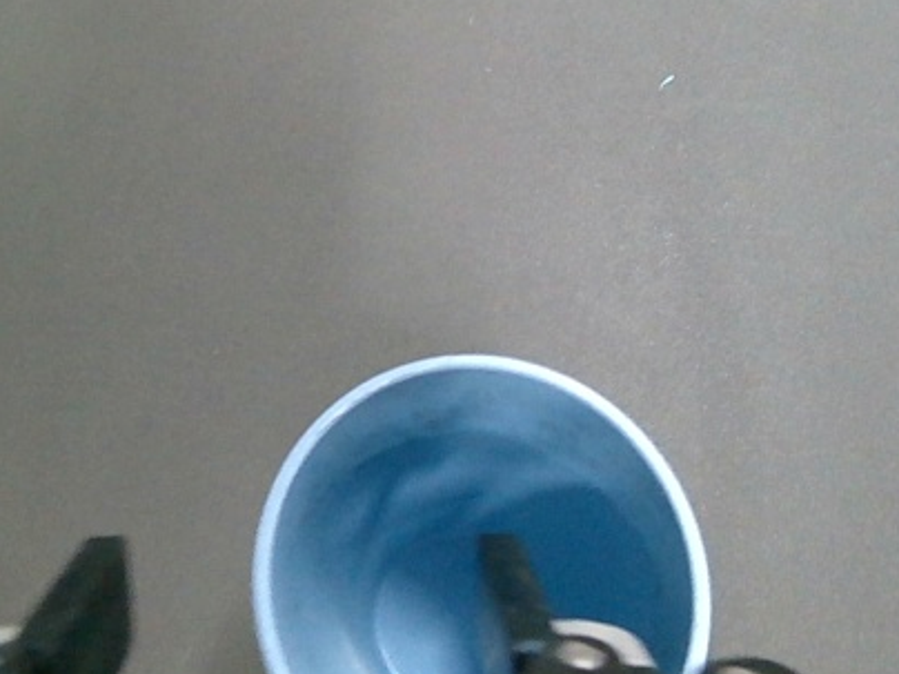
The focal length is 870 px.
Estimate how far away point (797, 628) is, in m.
0.238
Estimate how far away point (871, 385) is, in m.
0.265
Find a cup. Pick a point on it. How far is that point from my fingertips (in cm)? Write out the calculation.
Where the fingertips would meet: pixel (304, 611), depth ≈ 16.4 cm
Cup: pixel (448, 452), depth ≈ 20.1 cm
Ahead = object depth - fingertip depth = 20.1 - 16.4 = 3.7 cm
Right of the fingertips ≈ 3.1 cm
Down from the fingertips ≈ -2.3 cm
Total distance = sqrt(ahead^2 + right^2 + down^2) = sqrt(3.7^2 + 3.1^2 + (-2.3)^2) = 5.3 cm
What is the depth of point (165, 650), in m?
0.246
